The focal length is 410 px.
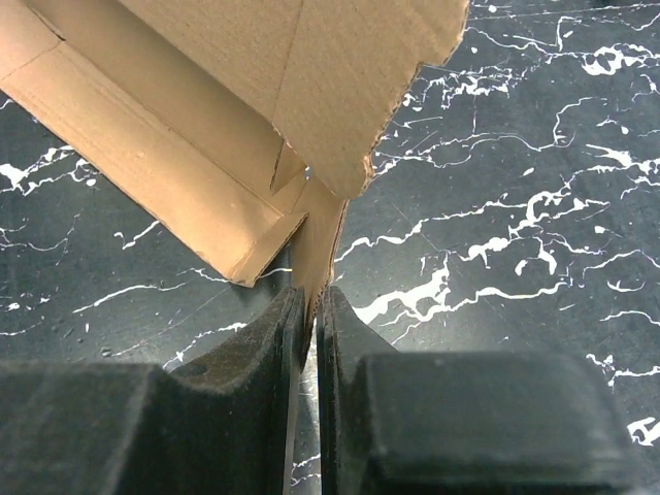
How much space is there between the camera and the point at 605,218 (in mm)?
269

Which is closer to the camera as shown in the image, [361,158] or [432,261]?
[361,158]

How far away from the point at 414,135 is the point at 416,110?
0.065 feet

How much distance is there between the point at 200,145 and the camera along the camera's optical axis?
22.7 centimetres

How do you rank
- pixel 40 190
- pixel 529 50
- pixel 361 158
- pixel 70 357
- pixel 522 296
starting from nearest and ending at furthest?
pixel 361 158
pixel 70 357
pixel 40 190
pixel 522 296
pixel 529 50

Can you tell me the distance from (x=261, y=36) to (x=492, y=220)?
0.642 feet

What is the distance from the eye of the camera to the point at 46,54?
23.5 cm

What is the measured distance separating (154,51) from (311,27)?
0.416ft

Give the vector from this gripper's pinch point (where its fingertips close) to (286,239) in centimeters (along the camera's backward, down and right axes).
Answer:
(-5.4, -2.3, -1.4)

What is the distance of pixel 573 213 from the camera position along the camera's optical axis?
0.265 metres

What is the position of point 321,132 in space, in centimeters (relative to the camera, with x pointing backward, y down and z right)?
(-10.5, -3.1, -0.2)

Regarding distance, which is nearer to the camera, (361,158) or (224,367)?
(224,367)

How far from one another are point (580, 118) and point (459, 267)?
6.27 inches

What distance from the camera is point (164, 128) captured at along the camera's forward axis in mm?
233

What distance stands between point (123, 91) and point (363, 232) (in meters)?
0.163

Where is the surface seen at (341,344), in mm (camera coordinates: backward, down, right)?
(-90, 21, 2)

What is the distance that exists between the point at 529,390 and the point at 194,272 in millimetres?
202

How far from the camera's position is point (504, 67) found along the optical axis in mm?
296

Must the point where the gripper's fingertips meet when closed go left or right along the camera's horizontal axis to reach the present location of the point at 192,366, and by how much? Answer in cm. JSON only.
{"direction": "left", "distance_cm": 1.8}

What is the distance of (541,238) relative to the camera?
255 mm

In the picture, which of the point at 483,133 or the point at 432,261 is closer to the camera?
the point at 432,261

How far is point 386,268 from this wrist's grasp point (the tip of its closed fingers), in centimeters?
9.2

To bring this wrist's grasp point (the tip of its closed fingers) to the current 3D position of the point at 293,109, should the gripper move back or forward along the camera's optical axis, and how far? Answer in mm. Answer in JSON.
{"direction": "back", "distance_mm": 42}

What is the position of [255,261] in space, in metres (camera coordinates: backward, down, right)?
(-0.209, 0.005, -0.039)

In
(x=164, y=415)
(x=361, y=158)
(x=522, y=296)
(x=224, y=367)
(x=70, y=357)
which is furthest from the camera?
(x=522, y=296)

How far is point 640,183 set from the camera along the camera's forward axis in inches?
11.13

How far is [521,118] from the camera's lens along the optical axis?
28.3 cm
